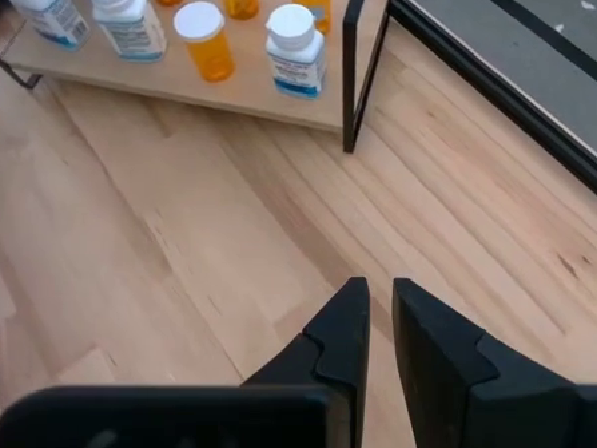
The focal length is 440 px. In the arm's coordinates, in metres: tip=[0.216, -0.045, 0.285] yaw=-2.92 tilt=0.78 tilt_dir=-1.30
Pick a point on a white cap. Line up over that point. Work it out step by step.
White cap: pixel (199, 20)
Going straight down, the gripper lands at: (372, 377)
Error right in the image ≈ -0.154 m
Error up in the image ≈ 0.305 m
Image right, in the arm's axes = (cos(yaw), sin(yaw)) = (cos(-2.92), sin(-2.92)) = (-0.976, -0.220)
Image up, in the arm's axes = (-sin(yaw), cos(yaw)) = (0.220, -0.976)
Move = error right × image right + error up × image up = -0.154 × (-0.976, -0.220) + 0.305 × (0.220, -0.976) = (0.217, -0.264) m
New position = tip + move = (0.216, -0.045) + (0.217, -0.264) = (0.433, -0.309) m
Distance to move = √(0.217² + (-0.264)²) = 0.342 m
Lined up before moving (within 0.02 m)? 0.342 ≥ 0.02, so no
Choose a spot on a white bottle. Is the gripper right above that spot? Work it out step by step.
White bottle: pixel (297, 42)
Going straight down, the gripper lands at: (372, 377)
Error right in the image ≈ -0.059 m
Error up in the image ≈ 0.265 m
Image right, in the arm's axes = (cos(yaw), sin(yaw)) = (cos(-2.92), sin(-2.92)) = (-0.976, -0.220)
Image up, in the arm's axes = (-sin(yaw), cos(yaw)) = (0.220, -0.976)
Move = error right × image right + error up × image up = -0.059 × (-0.976, -0.220) + 0.265 × (0.220, -0.976) = (0.116, -0.246) m
New position = tip + move = (0.216, -0.045) + (0.116, -0.246) = (0.332, -0.291) m
Distance to move = √(0.116² + (-0.246)²) = 0.272 m
Lined up (within 0.02 m)? 0.272 ≥ 0.02, so no
